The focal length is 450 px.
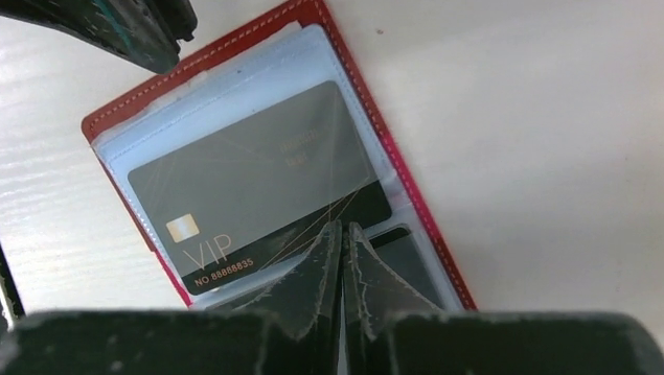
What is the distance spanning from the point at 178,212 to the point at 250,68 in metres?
0.061

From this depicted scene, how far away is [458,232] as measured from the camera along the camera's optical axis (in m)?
0.171

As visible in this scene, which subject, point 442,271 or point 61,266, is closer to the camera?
point 442,271

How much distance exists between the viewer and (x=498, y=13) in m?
0.156

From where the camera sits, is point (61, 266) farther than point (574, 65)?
Yes

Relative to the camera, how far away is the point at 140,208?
0.175m

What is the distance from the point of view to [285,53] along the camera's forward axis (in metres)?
0.159

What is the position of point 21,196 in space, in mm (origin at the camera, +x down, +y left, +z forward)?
(4, 128, 189)

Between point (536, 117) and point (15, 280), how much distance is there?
22.2cm

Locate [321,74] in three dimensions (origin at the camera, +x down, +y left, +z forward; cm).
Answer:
(-4.0, 0.4, 15.9)

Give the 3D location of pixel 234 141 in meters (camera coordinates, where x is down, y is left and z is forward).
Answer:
(-0.017, 0.035, 0.167)

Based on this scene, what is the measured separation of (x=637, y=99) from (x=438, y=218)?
8.2 centimetres

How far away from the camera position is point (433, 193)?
170 mm

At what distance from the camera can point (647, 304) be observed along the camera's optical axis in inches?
6.62

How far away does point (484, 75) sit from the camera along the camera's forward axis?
0.160 meters

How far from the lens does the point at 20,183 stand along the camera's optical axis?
0.188 meters

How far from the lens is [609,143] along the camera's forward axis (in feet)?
0.523

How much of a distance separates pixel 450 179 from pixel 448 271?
3.5cm

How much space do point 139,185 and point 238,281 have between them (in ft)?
0.172

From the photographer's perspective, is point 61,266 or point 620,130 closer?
point 620,130

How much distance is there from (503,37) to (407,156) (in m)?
0.054
